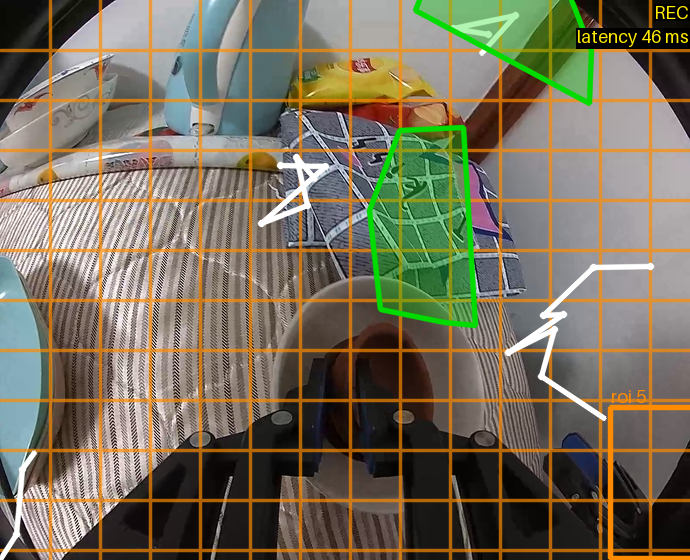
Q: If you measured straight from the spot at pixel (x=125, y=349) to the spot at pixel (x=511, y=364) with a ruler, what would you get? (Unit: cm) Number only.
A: 35.6
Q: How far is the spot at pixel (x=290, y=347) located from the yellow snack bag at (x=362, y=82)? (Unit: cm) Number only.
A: 30.8
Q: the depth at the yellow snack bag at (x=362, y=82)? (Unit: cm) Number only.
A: 23.5
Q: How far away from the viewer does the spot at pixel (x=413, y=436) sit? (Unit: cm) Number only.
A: 6.7
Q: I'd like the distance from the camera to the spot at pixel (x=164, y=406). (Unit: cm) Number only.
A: 12.0
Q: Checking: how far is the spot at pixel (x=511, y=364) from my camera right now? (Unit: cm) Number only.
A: 25.1
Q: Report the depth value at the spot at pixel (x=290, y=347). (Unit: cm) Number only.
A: 11.2
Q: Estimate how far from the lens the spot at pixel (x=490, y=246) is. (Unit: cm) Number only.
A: 25.8
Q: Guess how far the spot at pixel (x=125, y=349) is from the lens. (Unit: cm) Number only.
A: 12.2
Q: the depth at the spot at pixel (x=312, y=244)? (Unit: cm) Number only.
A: 20.1
